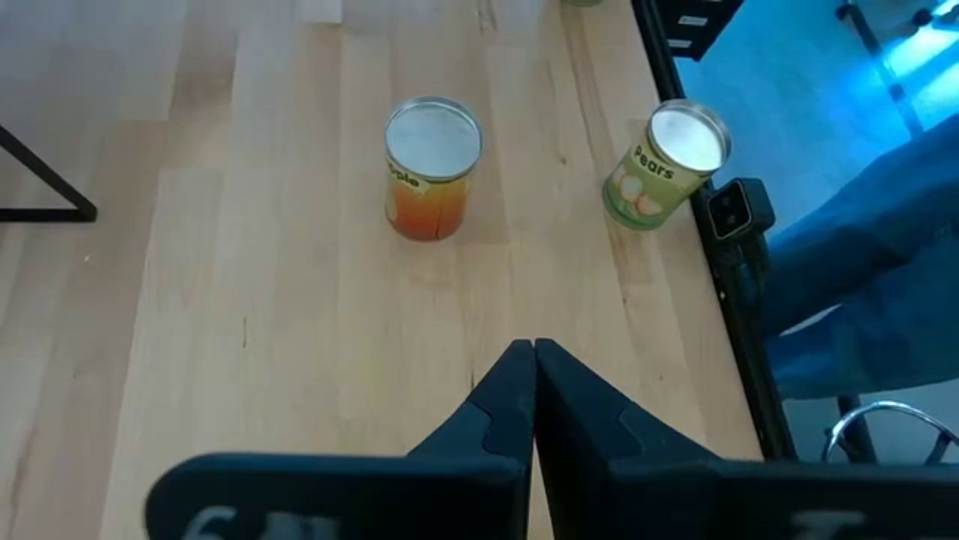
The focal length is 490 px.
Which way and how far, horizontally and vertically, to line the fingers up with the orange can located at <432, 167>? A rough figure will do.
45 mm left; 12 mm up.

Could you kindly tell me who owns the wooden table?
Sorry, the photo can't show that.

How far forward until the jaws are level with the orange can located at <432, 167>? A rough figure will do.
230 mm.

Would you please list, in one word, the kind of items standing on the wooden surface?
Cans

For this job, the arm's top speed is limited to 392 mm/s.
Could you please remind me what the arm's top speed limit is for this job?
The arm's top speed is limited to 392 mm/s.

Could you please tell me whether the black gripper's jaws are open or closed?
They are closed together.

